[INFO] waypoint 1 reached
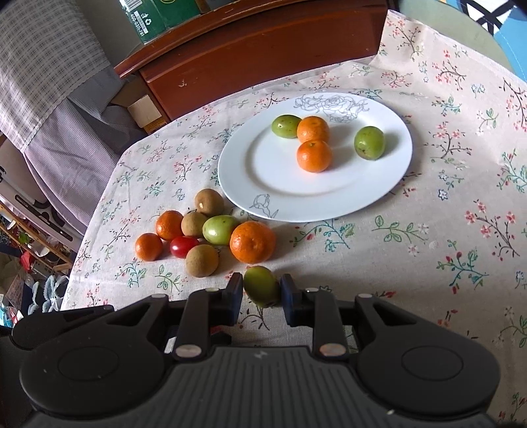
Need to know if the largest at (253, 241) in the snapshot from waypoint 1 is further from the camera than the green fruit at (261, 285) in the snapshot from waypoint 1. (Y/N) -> Y
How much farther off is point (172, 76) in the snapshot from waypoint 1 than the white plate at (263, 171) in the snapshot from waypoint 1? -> around 0.095m
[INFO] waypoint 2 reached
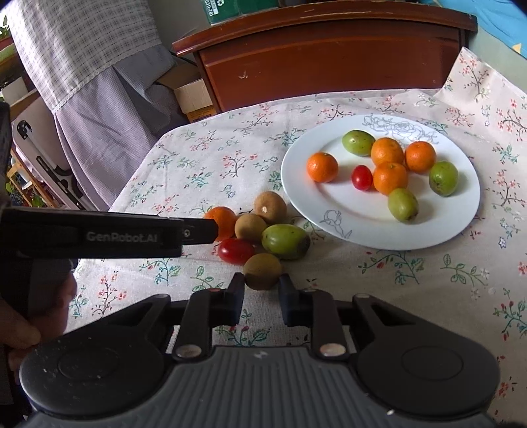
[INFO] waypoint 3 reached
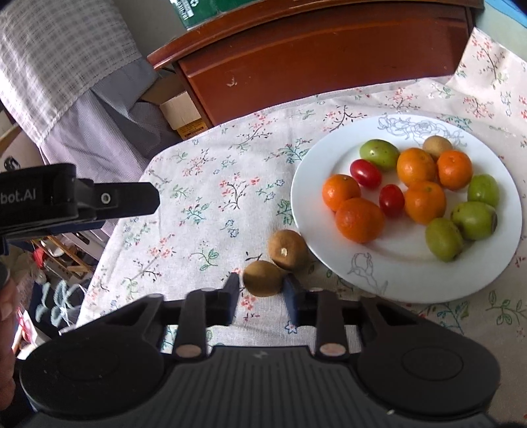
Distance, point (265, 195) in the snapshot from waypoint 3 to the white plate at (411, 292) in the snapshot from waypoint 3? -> around 0.156m
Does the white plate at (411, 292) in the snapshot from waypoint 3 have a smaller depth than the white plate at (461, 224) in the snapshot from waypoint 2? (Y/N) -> Y
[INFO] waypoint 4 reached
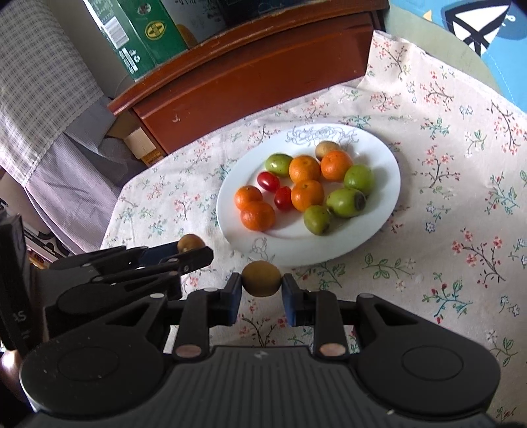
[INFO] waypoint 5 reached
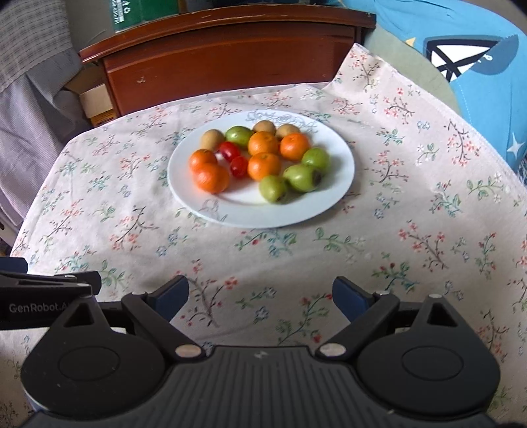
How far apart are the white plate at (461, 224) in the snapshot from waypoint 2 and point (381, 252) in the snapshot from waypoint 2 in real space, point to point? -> around 0.073m
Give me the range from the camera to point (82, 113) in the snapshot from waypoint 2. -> around 0.436m
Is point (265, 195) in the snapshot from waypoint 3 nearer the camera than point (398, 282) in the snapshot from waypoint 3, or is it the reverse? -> point (398, 282) in the snapshot from waypoint 3
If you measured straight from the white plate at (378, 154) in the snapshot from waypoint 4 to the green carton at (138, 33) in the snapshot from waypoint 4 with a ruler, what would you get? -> around 0.369m
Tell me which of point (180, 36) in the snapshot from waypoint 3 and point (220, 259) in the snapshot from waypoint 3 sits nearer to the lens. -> point (220, 259) in the snapshot from waypoint 3
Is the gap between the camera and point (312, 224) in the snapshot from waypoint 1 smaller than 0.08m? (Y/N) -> N
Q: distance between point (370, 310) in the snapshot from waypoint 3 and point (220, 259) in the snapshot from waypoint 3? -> around 0.150m
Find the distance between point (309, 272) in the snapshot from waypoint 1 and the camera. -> around 0.170m
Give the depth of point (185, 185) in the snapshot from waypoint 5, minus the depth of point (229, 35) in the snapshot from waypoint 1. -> -0.056m
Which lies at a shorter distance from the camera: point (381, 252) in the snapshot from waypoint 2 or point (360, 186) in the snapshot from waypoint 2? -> point (381, 252) in the snapshot from waypoint 2
